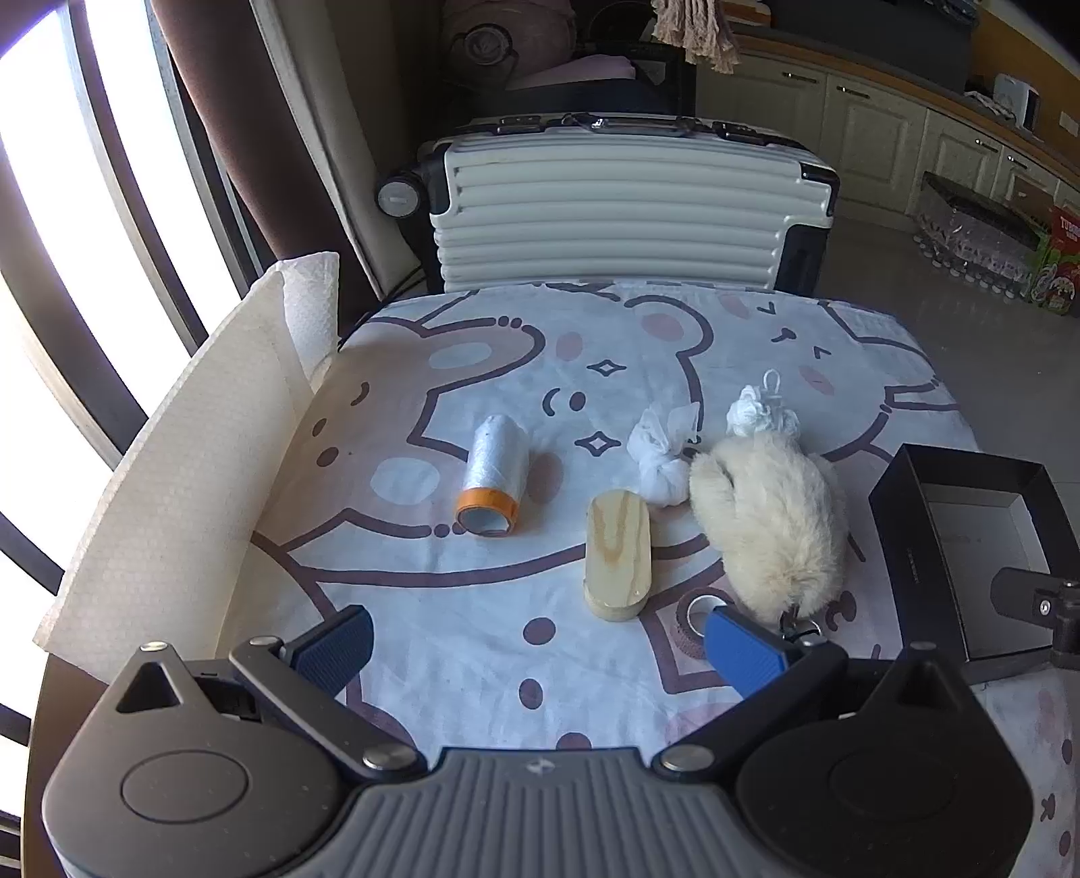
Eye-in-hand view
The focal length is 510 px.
Question: right or left: where does the knotted white cloth located at <659, 456> have to go to get to the bear-print cloth located at <473, 608>?
Answer: left

Question: Can you tell whether the fluffy cream plush keychain is farther from the camera or closer to it than the white ribbed suitcase located at <628, 203>?
Answer: closer

Question: Should the fluffy cream plush keychain be slid right or left to be centred horizontally, assuming the camera doesn't move?
Answer: left

Question: The white ribbed suitcase located at <628, 203> is fixed in place. Closer to the camera or farther from it: which way does the wooden oval block located at <618, 554> have to go to reach it?
Answer: farther

Question: From the white ribbed suitcase located at <628, 203> to the bear-print cloth located at <473, 608>: what is the 3D move in camera-relative left/right, up/down and forward/back? Use cm.
Answer: 14.5 left, 40.1 down and 14.7 back

